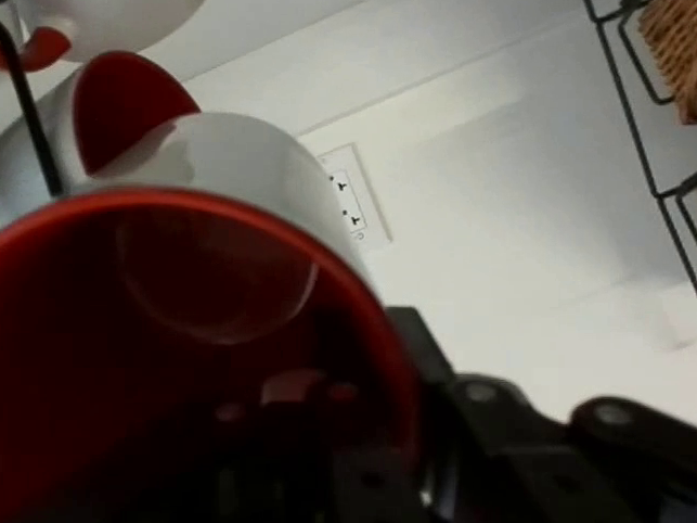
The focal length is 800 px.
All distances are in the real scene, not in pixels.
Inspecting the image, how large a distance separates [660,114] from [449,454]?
0.701 metres

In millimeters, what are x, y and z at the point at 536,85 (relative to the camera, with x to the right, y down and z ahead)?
(181, -174, 831)

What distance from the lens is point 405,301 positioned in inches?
32.31

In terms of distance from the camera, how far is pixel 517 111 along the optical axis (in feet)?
2.724

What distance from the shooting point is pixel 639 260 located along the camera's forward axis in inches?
32.28

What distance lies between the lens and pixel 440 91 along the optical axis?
0.830 meters

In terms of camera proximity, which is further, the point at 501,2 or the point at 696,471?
the point at 501,2

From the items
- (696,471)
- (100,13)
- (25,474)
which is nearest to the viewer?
(696,471)

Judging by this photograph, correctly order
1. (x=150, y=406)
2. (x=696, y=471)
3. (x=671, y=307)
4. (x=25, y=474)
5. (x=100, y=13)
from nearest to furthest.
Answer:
(x=696, y=471) → (x=25, y=474) → (x=150, y=406) → (x=100, y=13) → (x=671, y=307)

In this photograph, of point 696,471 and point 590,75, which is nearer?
point 696,471

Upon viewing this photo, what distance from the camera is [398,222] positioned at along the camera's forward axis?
0.824 m

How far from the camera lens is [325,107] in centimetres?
82.7

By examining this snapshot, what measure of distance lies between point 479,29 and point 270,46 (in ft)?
0.687

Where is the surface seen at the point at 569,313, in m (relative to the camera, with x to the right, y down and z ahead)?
(0.210, 0.050, 0.818)

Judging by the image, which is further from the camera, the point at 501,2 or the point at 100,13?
the point at 501,2

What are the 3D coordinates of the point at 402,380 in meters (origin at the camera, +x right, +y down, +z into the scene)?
(0.009, 0.020, 0.134)

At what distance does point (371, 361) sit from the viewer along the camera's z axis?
0.143 m

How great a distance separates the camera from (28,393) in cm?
16.1

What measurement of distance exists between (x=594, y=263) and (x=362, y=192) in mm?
232

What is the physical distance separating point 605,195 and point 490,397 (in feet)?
2.404

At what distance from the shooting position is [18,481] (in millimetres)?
151

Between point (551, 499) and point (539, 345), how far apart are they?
2.417 feet
